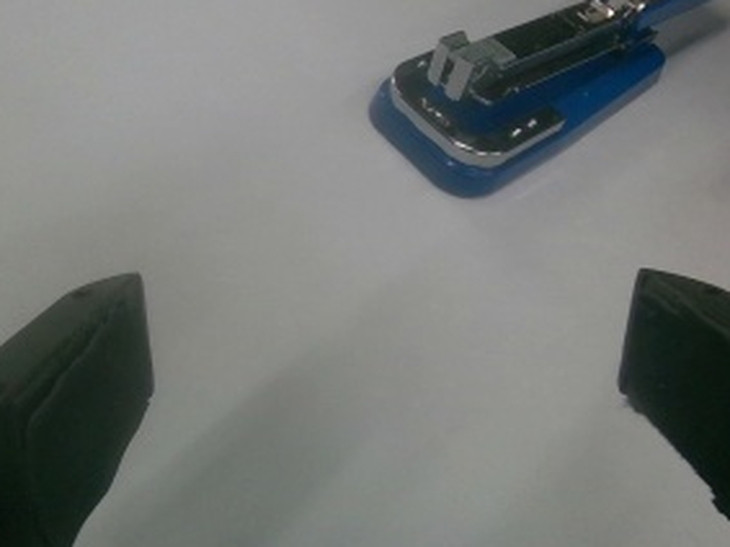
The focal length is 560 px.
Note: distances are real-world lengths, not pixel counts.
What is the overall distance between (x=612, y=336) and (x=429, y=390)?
62 mm

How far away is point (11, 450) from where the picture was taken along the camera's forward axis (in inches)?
2.32

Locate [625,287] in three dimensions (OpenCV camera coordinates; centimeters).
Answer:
(8.4, 0.5, 18.6)

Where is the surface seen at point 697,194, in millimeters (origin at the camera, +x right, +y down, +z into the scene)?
(125, -30, 217)

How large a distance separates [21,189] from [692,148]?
248 mm

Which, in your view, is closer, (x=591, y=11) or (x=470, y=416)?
(x=470, y=416)

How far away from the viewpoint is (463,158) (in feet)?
0.621

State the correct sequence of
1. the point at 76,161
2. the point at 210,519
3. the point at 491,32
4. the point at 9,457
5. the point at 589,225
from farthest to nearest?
the point at 491,32 → the point at 589,225 → the point at 76,161 → the point at 210,519 → the point at 9,457

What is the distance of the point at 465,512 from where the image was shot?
13.9 centimetres

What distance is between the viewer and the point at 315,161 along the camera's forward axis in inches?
7.64

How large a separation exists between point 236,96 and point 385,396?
12.4 centimetres

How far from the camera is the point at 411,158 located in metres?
0.199

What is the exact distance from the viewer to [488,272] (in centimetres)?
18.0

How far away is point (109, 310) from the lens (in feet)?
0.262

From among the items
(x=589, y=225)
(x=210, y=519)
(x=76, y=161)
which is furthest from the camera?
(x=589, y=225)

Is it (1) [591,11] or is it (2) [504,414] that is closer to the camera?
(2) [504,414]

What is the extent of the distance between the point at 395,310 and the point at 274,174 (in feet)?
0.207

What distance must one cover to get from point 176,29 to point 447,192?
0.129 m

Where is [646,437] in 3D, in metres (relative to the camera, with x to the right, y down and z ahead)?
(0.077, 0.045, 0.159)

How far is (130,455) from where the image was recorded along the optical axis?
13.2 centimetres

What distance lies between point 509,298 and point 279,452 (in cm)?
8.4

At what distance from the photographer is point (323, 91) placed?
21.4cm

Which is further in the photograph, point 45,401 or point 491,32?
point 491,32
